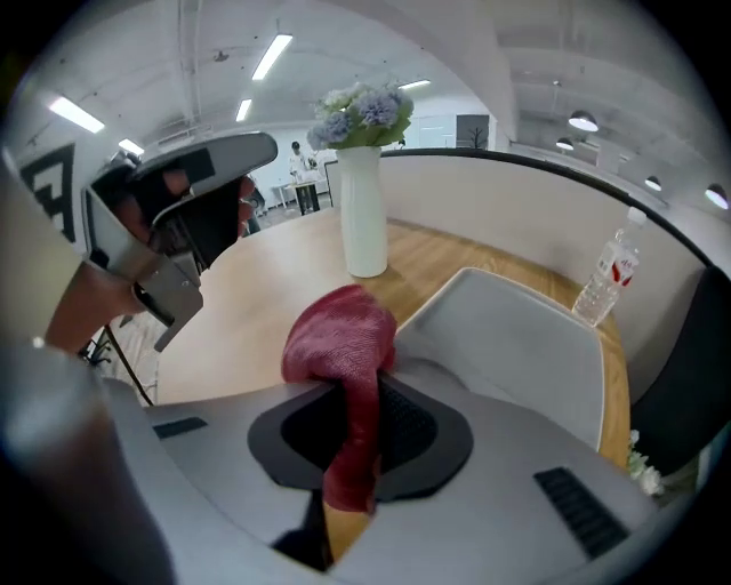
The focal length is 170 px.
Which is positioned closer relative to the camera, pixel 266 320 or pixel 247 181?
pixel 247 181

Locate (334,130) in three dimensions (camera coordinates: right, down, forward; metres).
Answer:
(-0.044, -0.205, 0.178)

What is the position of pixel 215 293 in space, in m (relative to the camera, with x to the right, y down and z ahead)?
(-0.389, 0.014, 0.358)

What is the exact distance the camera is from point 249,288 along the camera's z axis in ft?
1.184

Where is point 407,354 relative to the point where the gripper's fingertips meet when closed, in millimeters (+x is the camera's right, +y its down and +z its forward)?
(38, 0, 23)

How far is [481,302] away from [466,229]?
1.309 feet

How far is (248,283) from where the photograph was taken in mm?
376

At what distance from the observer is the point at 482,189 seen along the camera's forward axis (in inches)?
14.94

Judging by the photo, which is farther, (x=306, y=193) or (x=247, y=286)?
(x=306, y=193)

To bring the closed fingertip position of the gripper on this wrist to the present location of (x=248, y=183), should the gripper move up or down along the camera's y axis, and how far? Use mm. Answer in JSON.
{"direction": "up", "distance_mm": 144}

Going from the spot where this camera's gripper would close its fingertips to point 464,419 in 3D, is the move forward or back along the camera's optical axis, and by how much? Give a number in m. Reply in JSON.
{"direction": "back", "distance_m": 0.055}

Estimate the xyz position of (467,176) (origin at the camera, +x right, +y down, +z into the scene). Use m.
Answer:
(0.275, -0.306, 0.390)

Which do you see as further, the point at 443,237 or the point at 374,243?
the point at 443,237

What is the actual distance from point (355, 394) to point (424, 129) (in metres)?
5.427

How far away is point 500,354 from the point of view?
12.3cm

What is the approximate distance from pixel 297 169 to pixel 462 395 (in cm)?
411.5

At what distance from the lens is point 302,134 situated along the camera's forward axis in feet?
12.848

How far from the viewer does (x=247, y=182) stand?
0.119 meters

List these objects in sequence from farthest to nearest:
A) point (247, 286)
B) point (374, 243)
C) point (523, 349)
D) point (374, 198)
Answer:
1. point (247, 286)
2. point (374, 243)
3. point (374, 198)
4. point (523, 349)

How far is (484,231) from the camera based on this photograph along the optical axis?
17.06 inches

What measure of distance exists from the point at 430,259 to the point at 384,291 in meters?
0.161

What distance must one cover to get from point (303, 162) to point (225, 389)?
4.049m

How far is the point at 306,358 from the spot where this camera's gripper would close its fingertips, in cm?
3.3

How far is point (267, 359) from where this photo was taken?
8.66 inches

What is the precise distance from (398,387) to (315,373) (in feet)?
0.158

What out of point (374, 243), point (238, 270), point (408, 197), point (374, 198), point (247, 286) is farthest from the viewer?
point (408, 197)

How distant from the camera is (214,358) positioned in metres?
0.217
